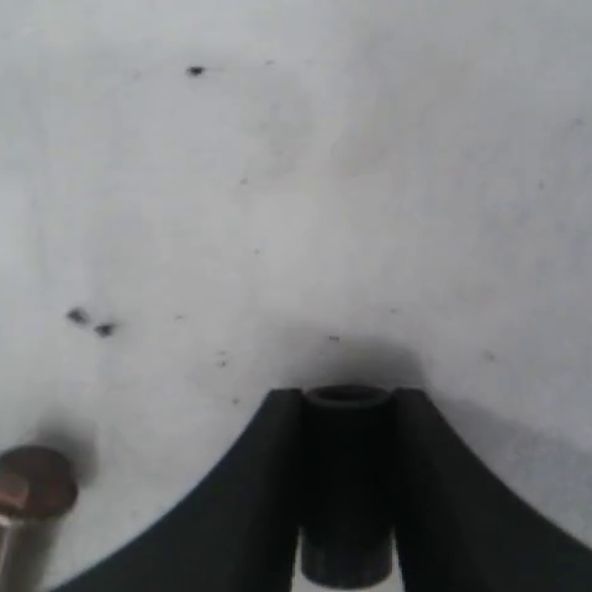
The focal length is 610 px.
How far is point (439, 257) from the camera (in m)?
0.118
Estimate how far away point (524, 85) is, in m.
0.115
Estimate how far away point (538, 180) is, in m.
0.115
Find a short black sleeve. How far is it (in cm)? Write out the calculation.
Position in the image: (345, 481)
Endpoints: (305, 486), (389, 487)
Apparent size = √((389 − 305)² + (487 − 486)²) = 84 px
Physical size ≈ 1.5 cm
Distance from the camera = focal length × physical size / apparent size = 610 × 1.5 / 84 = 10.9 cm
